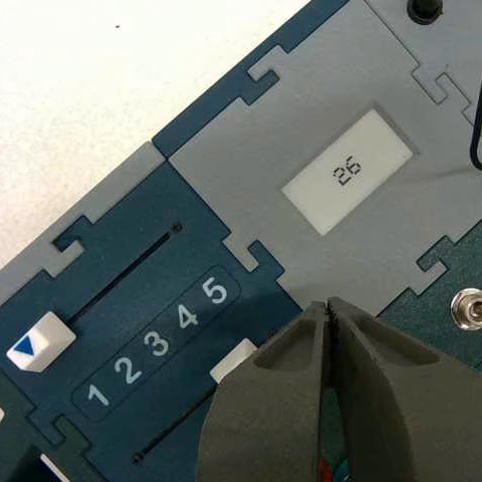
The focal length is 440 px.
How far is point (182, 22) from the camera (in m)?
0.253
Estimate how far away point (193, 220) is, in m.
0.167
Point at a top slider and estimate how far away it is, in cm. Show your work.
Position in the image: (40, 340)
Opposite edges: (27, 331), (54, 359)
Size in pixels = sqrt((54 - 27)^2 + (359 - 331)^2) = 39 px
Actual size: about 1.4 cm
Distance = focal length * actual size / size in pixels = 440 * 1.4 / 39 = 15.8 cm
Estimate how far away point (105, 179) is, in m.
0.165
